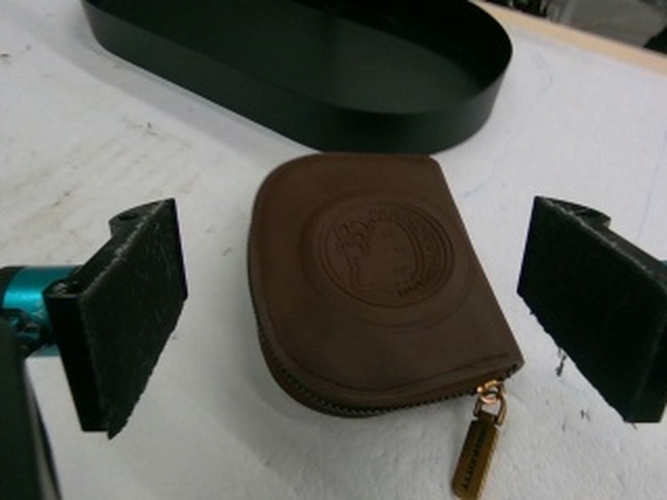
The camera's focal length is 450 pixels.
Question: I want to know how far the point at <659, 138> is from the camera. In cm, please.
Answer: 25.9 centimetres

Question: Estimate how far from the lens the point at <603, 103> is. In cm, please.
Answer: 27.9 centimetres

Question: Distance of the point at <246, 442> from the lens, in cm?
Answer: 14.5 centimetres

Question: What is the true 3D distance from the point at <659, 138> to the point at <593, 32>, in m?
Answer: 1.801 metres

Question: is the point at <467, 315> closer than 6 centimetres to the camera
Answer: no

